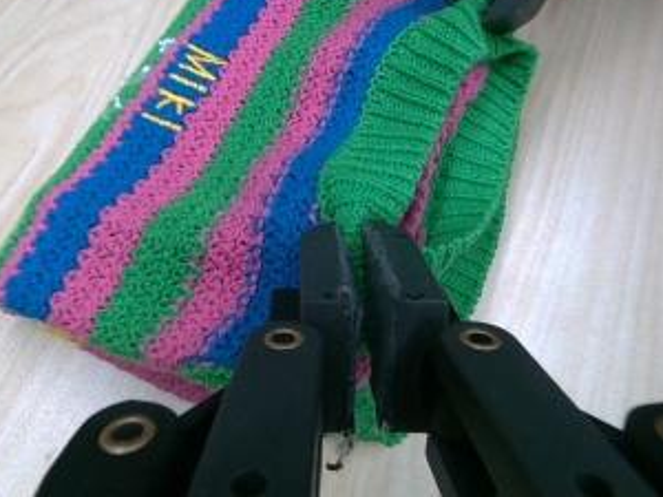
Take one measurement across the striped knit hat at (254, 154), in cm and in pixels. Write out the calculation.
True size ≈ 12.6 cm
Opposite edges: (122, 91), (486, 266)
Apparent size = √((486 - 122)² + (266 - 91)²) = 404 px
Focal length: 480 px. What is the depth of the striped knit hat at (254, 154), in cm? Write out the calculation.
Distance = focal length × true size / apparent size = 480 × 12.6 / 404 = 15.0 cm
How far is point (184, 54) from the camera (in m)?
0.162
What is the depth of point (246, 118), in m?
0.149
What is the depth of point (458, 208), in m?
0.125
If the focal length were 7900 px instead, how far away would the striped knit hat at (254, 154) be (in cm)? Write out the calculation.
Distance = focal length × true size / apparent size = 7900 × 12.6 / 404 = 246.4 cm
